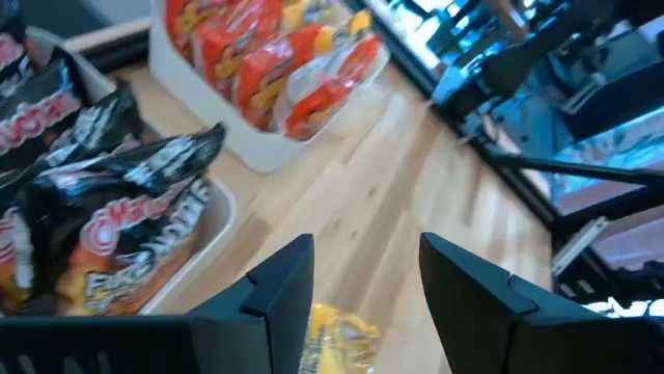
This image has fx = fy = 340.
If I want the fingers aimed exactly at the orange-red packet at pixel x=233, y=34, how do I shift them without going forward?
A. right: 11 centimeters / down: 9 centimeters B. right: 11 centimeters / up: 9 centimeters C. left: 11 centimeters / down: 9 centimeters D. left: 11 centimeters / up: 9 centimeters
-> D
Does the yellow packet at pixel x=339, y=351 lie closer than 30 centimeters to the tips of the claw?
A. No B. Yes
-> B
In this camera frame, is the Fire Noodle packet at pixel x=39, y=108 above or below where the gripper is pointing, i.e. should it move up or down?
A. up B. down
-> A
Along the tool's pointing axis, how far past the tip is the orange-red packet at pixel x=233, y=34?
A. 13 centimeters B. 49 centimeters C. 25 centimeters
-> C
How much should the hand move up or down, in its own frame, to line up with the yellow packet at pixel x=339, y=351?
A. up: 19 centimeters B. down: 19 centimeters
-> B
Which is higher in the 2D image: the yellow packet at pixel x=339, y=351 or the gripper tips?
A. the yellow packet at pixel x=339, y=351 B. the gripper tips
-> B
